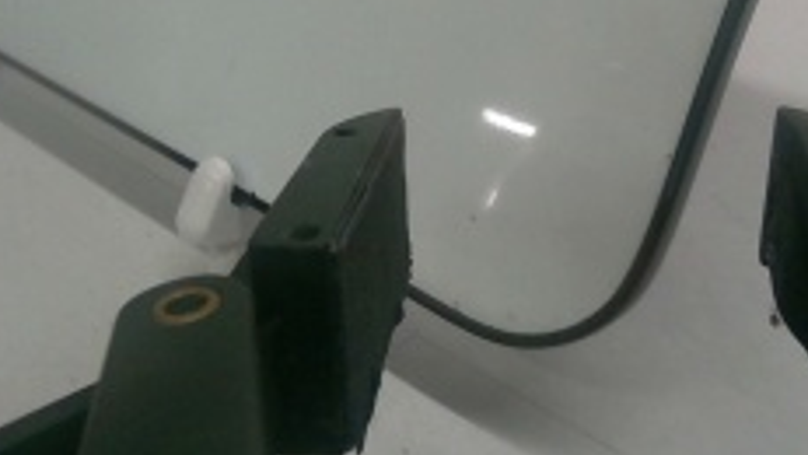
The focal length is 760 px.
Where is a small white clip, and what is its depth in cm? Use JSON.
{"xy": [208, 222], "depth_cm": 19.7}
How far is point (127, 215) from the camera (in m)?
0.23
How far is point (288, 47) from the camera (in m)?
0.20
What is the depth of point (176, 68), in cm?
21.6
